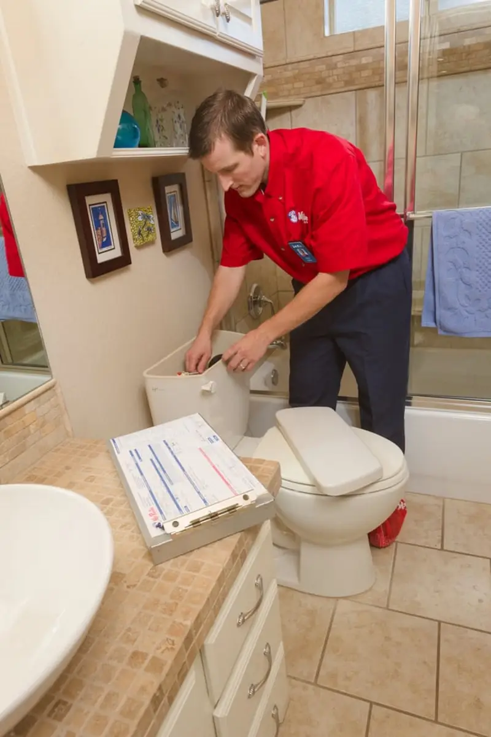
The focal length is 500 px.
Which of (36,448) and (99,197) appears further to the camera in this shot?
(99,197)

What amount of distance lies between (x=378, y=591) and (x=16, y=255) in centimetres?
135

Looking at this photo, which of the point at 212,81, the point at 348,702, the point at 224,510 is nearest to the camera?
the point at 224,510

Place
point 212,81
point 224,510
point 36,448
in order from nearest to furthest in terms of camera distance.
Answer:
point 224,510, point 36,448, point 212,81

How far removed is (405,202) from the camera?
1702 mm

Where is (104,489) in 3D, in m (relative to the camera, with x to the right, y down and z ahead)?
(-0.26, 0.22, 0.90)

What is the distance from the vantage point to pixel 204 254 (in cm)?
190

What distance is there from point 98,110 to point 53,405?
0.62 metres

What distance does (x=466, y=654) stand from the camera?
4.30ft

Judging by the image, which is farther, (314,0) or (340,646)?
(314,0)

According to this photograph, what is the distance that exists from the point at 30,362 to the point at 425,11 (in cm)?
174

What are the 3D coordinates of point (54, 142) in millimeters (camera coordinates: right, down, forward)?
(-392, -465, 1028)

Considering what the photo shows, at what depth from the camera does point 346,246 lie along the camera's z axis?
1.29 metres

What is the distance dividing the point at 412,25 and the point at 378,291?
819 millimetres

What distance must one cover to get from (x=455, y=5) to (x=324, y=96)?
1.80ft

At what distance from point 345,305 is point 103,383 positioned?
76 centimetres

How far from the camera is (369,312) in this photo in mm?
1528

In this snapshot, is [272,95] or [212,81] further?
[272,95]

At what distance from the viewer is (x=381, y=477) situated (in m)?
1.32

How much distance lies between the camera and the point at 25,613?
68cm

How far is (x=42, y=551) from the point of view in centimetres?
73

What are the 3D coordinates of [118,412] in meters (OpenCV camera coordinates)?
(-0.36, 0.12, 1.40)

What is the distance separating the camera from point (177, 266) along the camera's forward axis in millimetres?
1702
